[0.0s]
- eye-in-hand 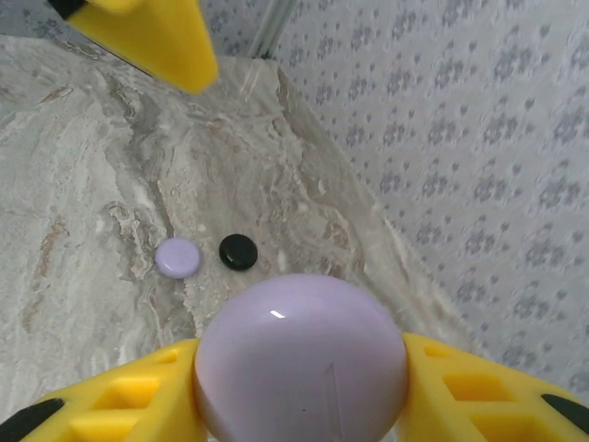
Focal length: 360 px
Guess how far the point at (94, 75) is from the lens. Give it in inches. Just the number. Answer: 20.5
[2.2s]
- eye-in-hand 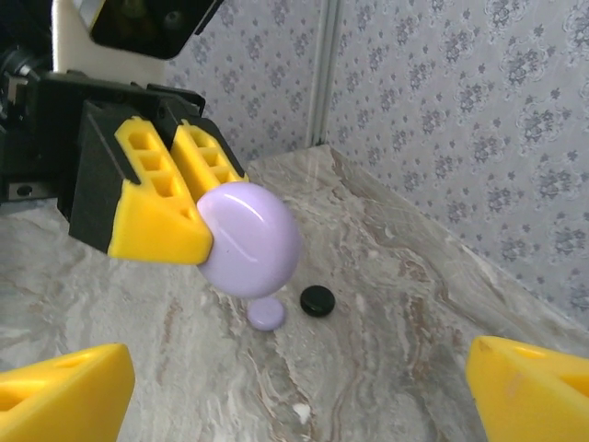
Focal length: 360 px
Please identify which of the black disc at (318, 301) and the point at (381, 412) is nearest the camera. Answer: point at (381, 412)
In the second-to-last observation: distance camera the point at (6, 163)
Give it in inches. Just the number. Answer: 15.3
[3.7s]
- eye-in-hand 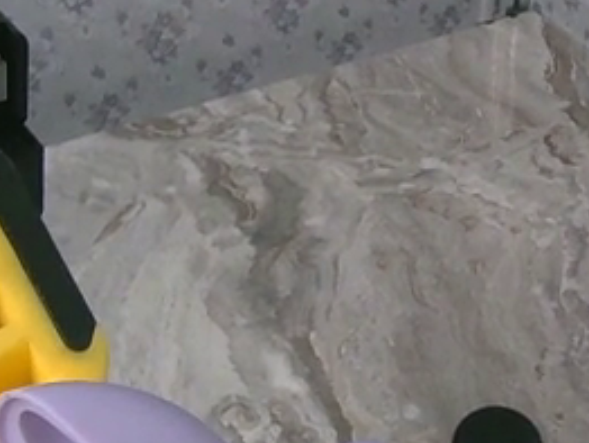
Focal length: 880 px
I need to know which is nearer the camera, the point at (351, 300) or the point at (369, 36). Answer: point at (351, 300)
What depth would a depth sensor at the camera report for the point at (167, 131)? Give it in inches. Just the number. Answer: 28.9
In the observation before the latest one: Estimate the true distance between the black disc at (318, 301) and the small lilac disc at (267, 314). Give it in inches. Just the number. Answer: 2.8
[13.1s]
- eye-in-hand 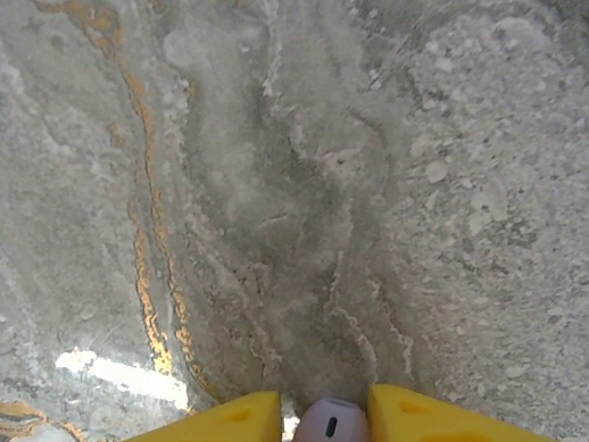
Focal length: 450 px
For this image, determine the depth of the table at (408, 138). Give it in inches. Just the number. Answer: 3.2
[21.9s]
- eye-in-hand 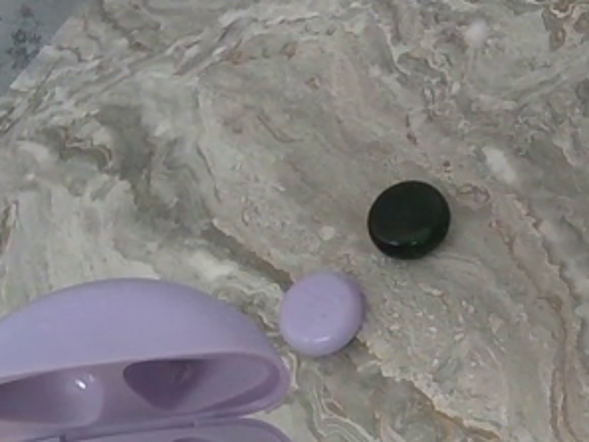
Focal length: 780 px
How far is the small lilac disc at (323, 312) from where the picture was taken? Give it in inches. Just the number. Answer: 17.2
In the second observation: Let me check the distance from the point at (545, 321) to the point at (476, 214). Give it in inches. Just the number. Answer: 7.9
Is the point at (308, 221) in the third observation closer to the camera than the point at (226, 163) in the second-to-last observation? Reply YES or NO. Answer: NO
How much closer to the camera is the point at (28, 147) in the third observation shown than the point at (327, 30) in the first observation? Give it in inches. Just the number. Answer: 19.8
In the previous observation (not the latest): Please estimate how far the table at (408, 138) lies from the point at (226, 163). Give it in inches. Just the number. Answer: 1.3
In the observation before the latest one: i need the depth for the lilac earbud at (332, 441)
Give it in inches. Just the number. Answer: 3.2
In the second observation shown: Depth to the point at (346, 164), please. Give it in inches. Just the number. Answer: 33.4
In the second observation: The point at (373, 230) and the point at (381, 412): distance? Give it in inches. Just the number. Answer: 13.0
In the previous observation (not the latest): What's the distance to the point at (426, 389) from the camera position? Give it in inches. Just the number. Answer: 3.6
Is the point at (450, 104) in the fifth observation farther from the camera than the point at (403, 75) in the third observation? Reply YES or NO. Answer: NO
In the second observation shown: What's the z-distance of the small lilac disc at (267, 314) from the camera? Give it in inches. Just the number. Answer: 18.6
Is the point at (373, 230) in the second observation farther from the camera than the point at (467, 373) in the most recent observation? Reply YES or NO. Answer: YES
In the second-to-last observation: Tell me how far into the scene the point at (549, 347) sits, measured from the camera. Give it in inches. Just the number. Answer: 3.5
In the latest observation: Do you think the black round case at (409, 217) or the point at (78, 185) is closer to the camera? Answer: black round case at (409, 217)
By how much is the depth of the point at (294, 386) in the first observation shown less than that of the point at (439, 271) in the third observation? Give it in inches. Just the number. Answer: 20.4
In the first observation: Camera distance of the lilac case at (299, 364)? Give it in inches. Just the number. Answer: 2.7
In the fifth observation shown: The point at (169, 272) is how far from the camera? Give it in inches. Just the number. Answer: 20.7
